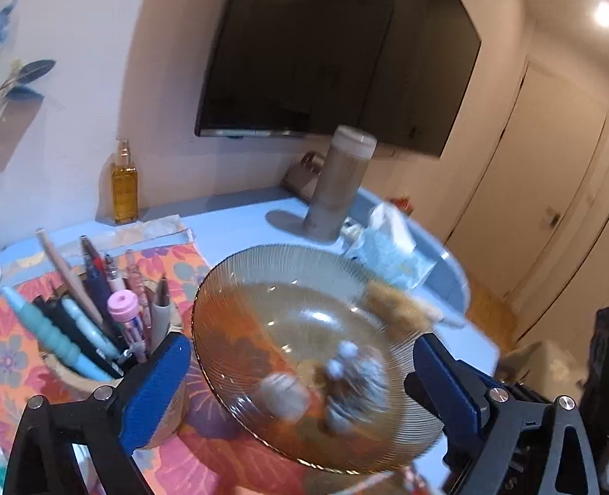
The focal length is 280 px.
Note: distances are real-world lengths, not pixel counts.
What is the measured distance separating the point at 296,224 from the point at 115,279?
411 millimetres

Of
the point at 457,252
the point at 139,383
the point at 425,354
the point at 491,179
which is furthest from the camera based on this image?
the point at 457,252

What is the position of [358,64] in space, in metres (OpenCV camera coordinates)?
(0.100, -0.336, 0.424)

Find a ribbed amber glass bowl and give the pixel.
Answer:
[256,283]

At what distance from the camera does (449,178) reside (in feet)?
5.191

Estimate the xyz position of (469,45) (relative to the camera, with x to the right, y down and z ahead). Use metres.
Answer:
(0.567, -0.697, 0.638)

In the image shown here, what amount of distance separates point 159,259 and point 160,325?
22.1cm

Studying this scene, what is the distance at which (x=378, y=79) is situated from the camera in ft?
1.587

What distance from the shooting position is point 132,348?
131 mm

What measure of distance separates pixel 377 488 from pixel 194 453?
0.555 feet

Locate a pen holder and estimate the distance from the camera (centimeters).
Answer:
(90, 315), 11.7 centimeters

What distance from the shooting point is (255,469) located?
17.6cm

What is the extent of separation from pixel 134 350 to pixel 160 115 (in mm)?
363

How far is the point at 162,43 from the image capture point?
0.901 feet

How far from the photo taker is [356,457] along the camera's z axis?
19.4 cm

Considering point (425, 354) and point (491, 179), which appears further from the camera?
point (491, 179)

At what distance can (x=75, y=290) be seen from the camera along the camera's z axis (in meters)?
0.114

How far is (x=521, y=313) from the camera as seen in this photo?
6.178 feet

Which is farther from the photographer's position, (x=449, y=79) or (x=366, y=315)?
(x=449, y=79)

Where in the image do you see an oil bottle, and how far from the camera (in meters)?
(124, 184), 0.344 meters
